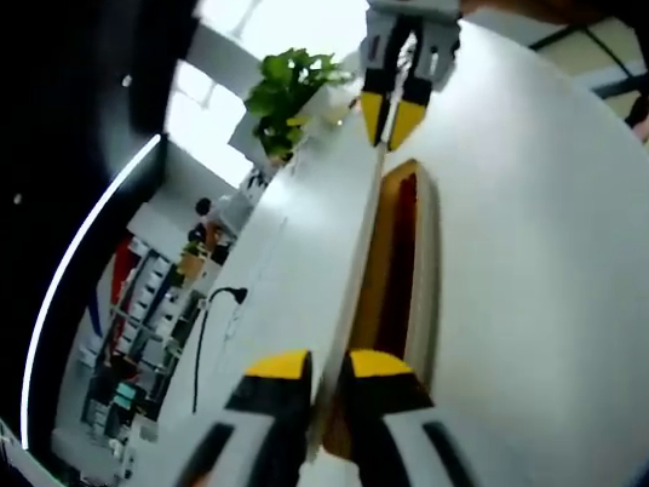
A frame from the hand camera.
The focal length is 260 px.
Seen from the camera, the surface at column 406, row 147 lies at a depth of 11.6 in.
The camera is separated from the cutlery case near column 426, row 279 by 5.9 in.
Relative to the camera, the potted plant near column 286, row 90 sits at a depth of 30.0 in.
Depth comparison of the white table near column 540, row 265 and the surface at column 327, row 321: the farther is the surface at column 327, row 321.
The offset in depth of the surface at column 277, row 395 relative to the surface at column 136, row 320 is -134.1 in.
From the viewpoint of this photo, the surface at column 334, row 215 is 14.0 in away.
